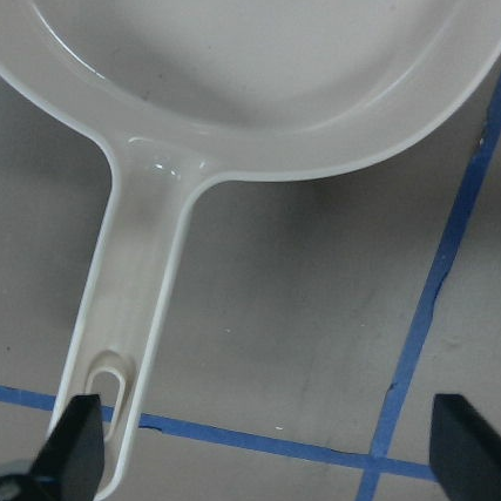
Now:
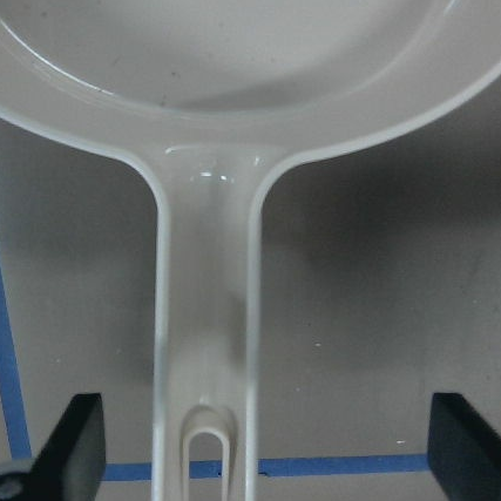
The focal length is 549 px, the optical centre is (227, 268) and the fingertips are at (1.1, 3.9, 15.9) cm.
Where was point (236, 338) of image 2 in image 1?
[150, 306]
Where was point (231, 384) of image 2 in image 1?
[139, 340]
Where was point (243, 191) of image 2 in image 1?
[183, 189]
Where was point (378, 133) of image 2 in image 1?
[303, 171]
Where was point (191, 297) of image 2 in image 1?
[125, 263]
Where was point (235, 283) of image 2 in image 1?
[158, 261]
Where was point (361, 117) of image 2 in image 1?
[300, 155]
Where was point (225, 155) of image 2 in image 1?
[178, 155]
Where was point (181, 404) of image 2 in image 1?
[94, 345]
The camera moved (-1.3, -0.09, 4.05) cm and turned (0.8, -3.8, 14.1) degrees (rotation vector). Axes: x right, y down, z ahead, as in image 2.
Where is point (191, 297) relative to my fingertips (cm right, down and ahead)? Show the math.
Match in image 1: (125, 263)
Lens distortion: small
Corrected for the turn = (125, 263) rotated by (-0.8, 3.8, -14.1) degrees = (165, 291)
Disparity in x = 165 - 191 = -26 px
Pixels from centre = 165 - 227 = -62 px
Depth = (focal length × move right - pixels from centre × move ahead) / disparity = (549 × (-1.3) - (-62) × 4.05) / (-26) = (-713.7 - (-251.1)) / (-26) = -462.6 / (-26) = 17.8 cm
Right of the camera = (x - centre x) × depth / focal length = (191 - 227) × 17.8 / 549 = -1.2 cm
Down from the camera = (y - centre y) × depth / focal length = (297 - 268) × 17.8 / 549 = 0.9 cm
Offset = (right, down, depth) - fingertips = (-1.2, 0.9, 17.8) - (1.1, 3.9, 15.9) = (-2.3, -3.0, 1.9) cm
Between the fingers? no
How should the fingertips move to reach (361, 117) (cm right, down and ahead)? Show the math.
Match in image 1: (300, 155)
Lens distortion: small
Corrected for the turn = (300, 155) rotated by (-0.8, 3.8, -14.1) degrees = (308, 143)
Disparity in x = 308 - 361 = -53 px
Pixels from centre = 308 - 227 = 81 px
Depth = (focal length × move right - pixels from centre × move ahead) / disparity = (549 × (-1.3) - 81 × 4.05) / (-53) = (-713.7 - 328.05) / (-53) = -1041.75 / (-53) = 19.7 cm
Right of the camera = (x - centre x) × depth / focal length = (361 - 227) × 19.7 / 549 = 4.8 cm
Down from the camera = (y - centre y) × depth / focal length = (117 - 268) × 19.7 / 549 = -5.4 cm
Offset = (right, down, depth) - fingertips = (4.8, -5.4, 19.7) - (1.1, 3.9, 15.9) = (3.7, -9.3, 3.8) cm
Between the fingers? no
